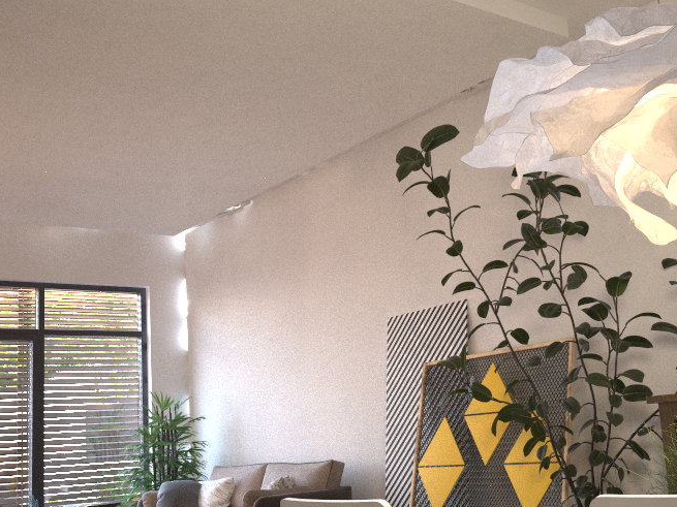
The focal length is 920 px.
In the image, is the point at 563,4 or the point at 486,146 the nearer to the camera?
the point at 486,146

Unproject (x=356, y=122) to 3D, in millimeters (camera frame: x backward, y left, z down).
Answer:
(-6959, -136, -993)

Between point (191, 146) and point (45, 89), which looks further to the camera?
point (191, 146)

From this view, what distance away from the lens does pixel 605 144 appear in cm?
239

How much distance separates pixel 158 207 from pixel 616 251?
194 inches

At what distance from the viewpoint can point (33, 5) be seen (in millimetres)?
4990

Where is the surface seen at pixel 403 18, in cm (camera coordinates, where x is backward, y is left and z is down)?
(-529, -38, -136)

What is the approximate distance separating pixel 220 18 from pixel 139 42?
58cm

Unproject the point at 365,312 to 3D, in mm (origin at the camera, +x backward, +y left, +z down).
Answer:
(-7704, -229, 497)

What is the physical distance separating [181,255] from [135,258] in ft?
1.80

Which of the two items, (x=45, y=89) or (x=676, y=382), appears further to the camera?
(x=45, y=89)

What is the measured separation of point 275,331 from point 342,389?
1257 mm

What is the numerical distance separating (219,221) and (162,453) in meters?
2.55

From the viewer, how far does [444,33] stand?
18.1 feet

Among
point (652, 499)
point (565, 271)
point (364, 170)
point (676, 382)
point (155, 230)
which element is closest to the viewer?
point (652, 499)

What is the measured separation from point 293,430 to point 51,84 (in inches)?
156

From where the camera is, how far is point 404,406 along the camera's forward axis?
7.05m

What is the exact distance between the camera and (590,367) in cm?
567

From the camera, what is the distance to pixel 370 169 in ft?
25.5

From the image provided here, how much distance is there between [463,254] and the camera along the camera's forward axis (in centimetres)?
674

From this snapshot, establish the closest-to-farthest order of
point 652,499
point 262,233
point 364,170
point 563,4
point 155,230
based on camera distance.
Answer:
point 652,499 < point 563,4 < point 364,170 < point 262,233 < point 155,230

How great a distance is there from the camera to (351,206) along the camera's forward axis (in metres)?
7.98

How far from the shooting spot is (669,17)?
182 centimetres
